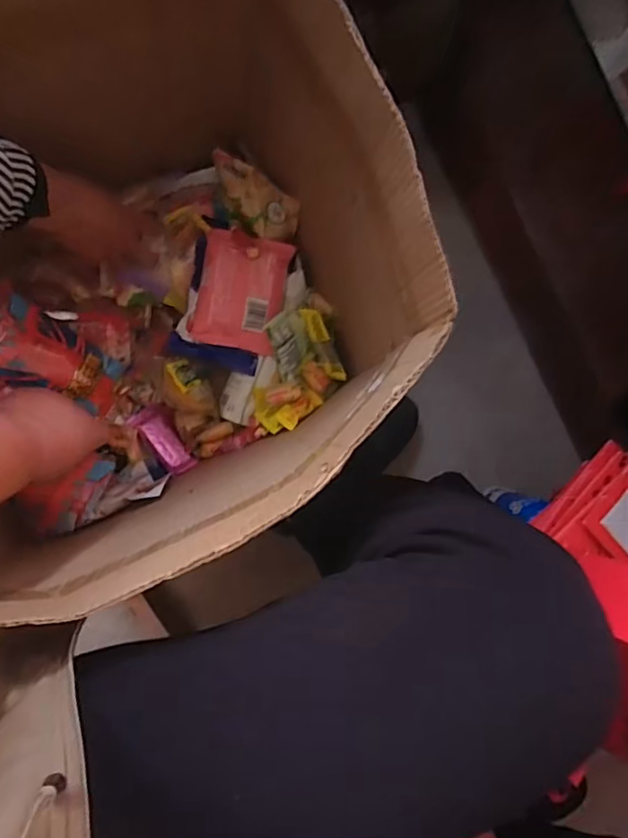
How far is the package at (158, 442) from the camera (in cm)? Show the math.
Edges: (140, 412), (187, 470)
Physical size: about 9.6 cm
Size in the image = sqrt((187 - 140)^2 + (470 - 412)^2) = 75 px
Focal length: about 570 px
Depth = focal length * physical size / size in the image = 570 * 9.6 / 75 = 73.0 cm
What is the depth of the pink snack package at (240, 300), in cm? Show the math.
Edges: (252, 237), (228, 347)
Physical size: about 13.7 cm
Size in the image = sqrt((252 - 228)^2 + (347 - 237)^2) = 113 px
Depth = focal length * physical size / size in the image = 570 * 13.7 / 113 = 69.1 cm
